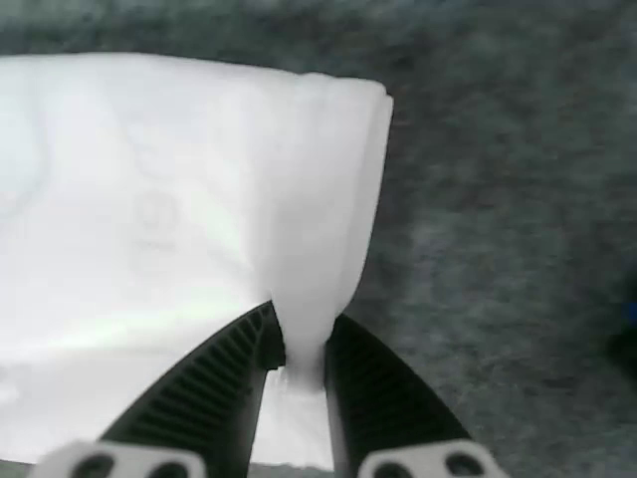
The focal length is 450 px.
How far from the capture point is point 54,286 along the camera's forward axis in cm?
14.6

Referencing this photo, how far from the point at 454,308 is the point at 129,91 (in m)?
0.129

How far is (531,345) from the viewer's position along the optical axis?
0.169 metres

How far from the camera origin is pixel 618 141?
0.470ft

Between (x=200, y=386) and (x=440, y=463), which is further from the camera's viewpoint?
(x=200, y=386)

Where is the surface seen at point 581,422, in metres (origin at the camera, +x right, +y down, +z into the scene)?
(0.101, 0.073, 0.180)

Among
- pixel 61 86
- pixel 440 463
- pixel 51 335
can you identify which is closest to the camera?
pixel 440 463

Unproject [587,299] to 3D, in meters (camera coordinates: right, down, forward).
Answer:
(0.093, 0.021, 0.162)

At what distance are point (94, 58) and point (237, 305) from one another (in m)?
0.086

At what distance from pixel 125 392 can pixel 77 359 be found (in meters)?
0.020

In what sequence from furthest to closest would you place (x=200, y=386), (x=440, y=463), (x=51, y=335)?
(x=51, y=335) > (x=200, y=386) > (x=440, y=463)

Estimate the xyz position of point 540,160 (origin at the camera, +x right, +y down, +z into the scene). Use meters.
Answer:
(0.069, -0.025, 0.145)

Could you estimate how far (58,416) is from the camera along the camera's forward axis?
0.158m

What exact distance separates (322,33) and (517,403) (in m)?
0.153

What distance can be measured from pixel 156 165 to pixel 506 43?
11.0 cm

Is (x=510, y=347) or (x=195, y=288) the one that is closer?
(x=195, y=288)

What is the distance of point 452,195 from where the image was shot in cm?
15.0

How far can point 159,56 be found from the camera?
136 mm

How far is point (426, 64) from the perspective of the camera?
0.446 ft

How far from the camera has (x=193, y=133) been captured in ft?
0.434

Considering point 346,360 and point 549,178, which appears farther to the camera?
point 549,178

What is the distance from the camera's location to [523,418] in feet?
0.588

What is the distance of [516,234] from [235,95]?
10.2cm
